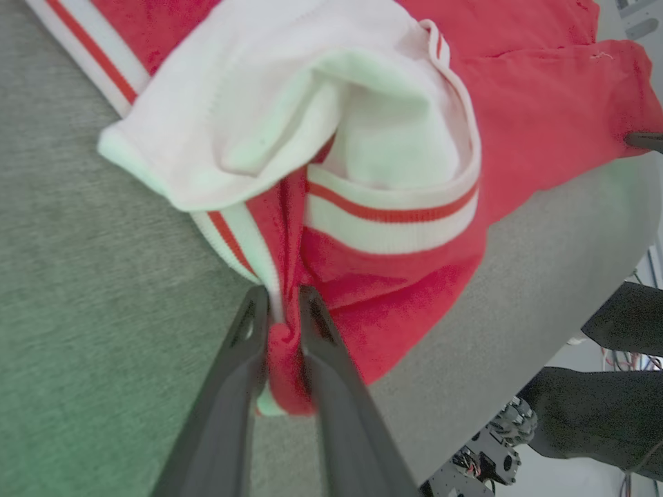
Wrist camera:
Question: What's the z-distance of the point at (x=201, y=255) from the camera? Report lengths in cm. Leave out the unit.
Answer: 12.1

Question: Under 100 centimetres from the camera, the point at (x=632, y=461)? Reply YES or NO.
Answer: YES

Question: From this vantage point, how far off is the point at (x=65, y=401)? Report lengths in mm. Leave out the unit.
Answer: 97

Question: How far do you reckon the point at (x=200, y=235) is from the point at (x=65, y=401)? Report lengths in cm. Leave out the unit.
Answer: 6.8

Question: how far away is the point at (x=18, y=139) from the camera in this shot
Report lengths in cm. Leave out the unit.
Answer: 9.5

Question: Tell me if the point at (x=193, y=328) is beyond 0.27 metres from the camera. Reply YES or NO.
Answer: NO

